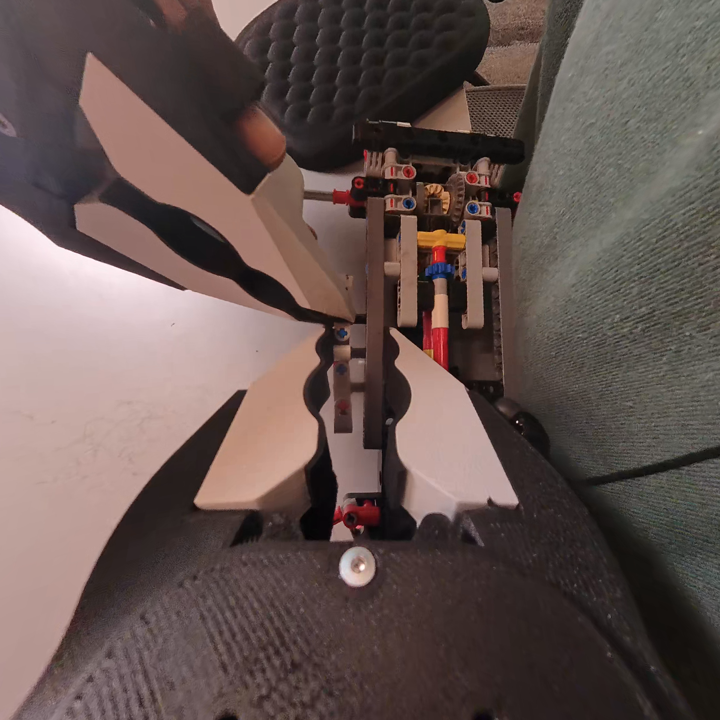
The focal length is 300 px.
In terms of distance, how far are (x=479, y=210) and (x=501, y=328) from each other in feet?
0.193

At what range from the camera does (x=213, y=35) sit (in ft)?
0.241

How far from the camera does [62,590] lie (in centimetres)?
17.2

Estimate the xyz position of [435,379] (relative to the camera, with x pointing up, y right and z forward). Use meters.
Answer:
(-0.007, 0.025, 0.100)

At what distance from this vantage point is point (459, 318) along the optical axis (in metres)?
0.155

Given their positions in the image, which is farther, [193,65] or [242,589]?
[193,65]

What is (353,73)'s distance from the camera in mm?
203

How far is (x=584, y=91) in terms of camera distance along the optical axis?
3.34 inches

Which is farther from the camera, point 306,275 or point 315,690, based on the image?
point 306,275

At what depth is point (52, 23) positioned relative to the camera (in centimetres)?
6.4

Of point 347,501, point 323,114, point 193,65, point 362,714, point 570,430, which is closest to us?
point 362,714

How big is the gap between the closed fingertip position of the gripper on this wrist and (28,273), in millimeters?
234

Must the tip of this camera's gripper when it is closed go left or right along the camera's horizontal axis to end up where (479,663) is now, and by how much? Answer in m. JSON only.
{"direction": "right", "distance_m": 0.016}

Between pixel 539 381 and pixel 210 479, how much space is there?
117 millimetres

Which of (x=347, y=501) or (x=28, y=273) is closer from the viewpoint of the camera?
(x=347, y=501)

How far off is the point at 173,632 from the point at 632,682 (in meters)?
0.063

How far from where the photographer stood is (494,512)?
0.205ft

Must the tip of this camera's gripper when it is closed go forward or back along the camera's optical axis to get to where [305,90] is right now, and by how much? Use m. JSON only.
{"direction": "forward", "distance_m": 0.050}

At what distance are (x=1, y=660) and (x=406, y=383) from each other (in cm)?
27.3

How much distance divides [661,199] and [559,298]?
4.0cm

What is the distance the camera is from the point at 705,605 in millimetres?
63

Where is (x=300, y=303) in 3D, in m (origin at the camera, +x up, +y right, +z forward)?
(0.023, -0.024, 0.122)

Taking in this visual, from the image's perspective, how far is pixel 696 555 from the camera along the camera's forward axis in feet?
0.209

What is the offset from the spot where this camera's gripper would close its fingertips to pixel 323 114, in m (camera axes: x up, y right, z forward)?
(0.147, -0.024, 0.047)

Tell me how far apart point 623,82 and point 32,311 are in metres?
0.309

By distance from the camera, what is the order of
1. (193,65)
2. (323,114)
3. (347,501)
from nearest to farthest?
1. (193,65)
2. (347,501)
3. (323,114)

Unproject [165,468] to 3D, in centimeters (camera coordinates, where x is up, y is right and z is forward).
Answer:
(-2.5, -4.5, 7.0)
